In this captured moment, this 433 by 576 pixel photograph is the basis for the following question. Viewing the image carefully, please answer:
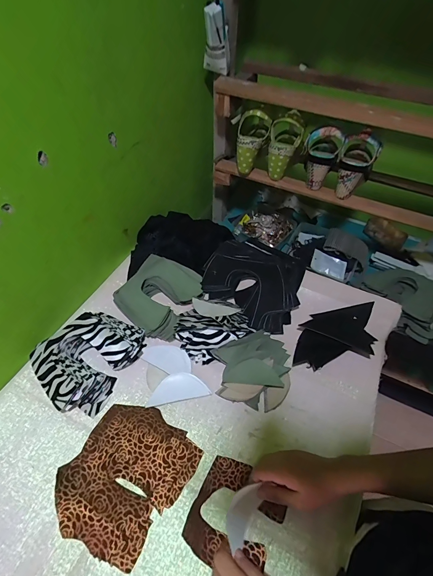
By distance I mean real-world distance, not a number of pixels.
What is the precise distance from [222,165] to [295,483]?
744mm

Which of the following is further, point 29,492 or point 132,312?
point 132,312

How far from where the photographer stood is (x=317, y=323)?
2.057 ft

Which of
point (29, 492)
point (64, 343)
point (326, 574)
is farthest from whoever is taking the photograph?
point (64, 343)

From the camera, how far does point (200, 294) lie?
65.9 centimetres

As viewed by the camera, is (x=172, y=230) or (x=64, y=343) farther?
(x=172, y=230)

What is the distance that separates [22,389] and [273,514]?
46.0cm

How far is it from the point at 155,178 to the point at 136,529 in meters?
0.712

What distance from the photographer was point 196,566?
1.318ft

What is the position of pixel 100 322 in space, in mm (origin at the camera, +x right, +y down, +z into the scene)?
(-219, 64, 567)

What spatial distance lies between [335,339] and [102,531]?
1.591 ft

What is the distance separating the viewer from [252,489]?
0.400 metres

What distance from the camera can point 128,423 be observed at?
19.46 inches

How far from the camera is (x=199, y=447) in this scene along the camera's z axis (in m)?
0.491

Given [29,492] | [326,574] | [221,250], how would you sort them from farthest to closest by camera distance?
1. [221,250]
2. [29,492]
3. [326,574]

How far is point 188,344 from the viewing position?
0.576 m

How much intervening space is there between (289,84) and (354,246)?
1.472ft

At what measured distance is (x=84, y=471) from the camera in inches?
17.62

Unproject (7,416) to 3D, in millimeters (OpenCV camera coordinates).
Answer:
(-351, 217, 507)

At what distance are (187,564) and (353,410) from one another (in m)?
0.349

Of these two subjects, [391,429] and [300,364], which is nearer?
[300,364]

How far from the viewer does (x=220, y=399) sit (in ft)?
1.765

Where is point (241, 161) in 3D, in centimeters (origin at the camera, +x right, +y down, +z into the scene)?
(6.3, -32.4, 76.9)
